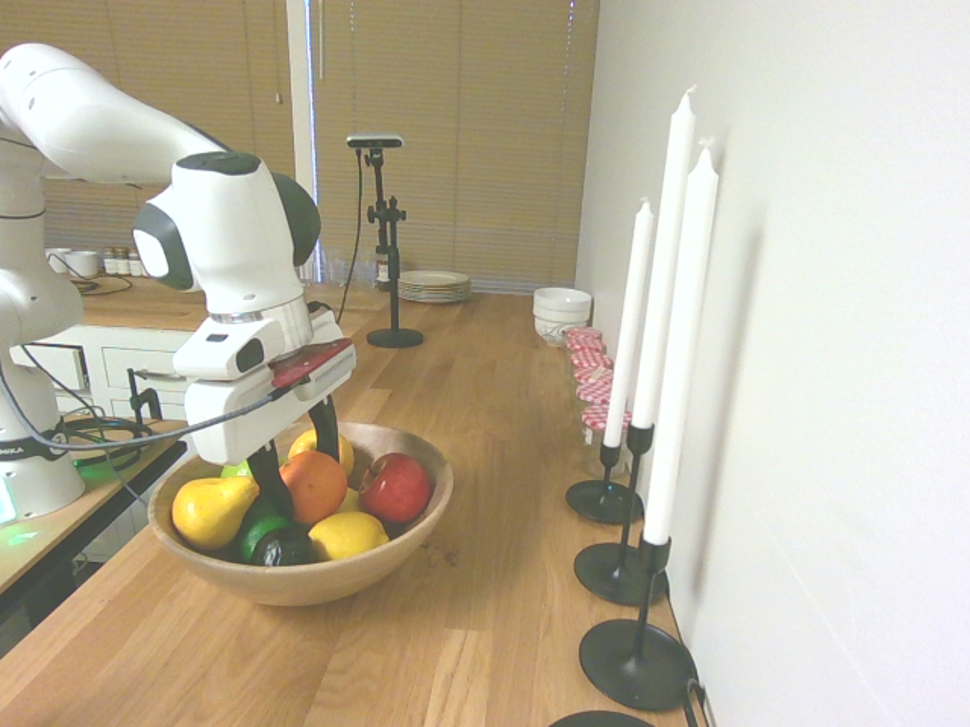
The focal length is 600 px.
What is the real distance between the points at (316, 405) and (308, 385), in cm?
4.1
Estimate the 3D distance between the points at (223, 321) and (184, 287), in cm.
6.6
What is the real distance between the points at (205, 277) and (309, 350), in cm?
12.7
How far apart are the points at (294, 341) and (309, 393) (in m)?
0.08
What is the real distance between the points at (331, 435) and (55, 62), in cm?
50.1
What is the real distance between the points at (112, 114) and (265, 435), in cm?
39.5
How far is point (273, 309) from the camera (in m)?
0.53
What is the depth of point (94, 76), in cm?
66.4
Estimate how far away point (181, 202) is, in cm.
49.8
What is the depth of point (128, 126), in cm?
64.7
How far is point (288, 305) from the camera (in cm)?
54.0
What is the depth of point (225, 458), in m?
0.52
